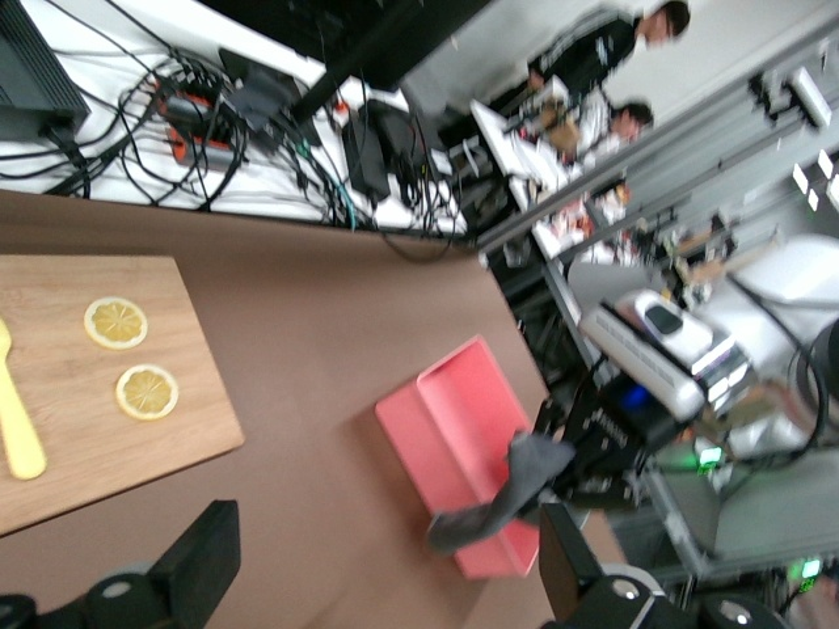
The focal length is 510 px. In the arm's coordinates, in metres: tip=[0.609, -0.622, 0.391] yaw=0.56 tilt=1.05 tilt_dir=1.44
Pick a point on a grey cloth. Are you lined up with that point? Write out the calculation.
Grey cloth: at (538, 457)
Spot straight below the gripper: (21, 627)
Offset right in the picture ≈ 0.236 m
Offset up in the picture ≈ 0.108 m
Picture right, in the arm's axes = (cos(yaw), sin(yaw)) = (cos(0.56), sin(0.56)) = (0.847, 0.531)
Picture up, in the arm's axes = (-sin(yaw), cos(yaw)) = (-0.531, 0.847)
Move = offset right × picture right + offset up × picture up = 0.236 × (0.847, 0.531) + 0.108 × (-0.531, 0.847) = (0.143, 0.217) m
Goal = tip + move = (0.609, -0.622) + (0.143, 0.217) = (0.752, -0.405) m
Distance to move = √(0.143² + 0.217²) = 0.260 m
Lined up (within 0.02 m)? 0.260 ≥ 0.02, so no
